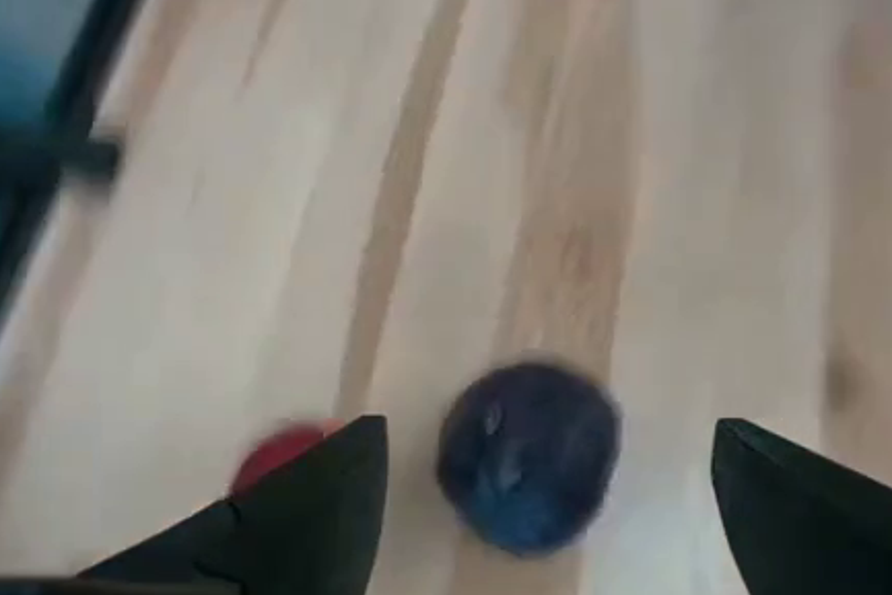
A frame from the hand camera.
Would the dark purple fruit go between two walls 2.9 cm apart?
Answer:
No.
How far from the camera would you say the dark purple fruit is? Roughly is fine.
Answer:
About 20 cm.
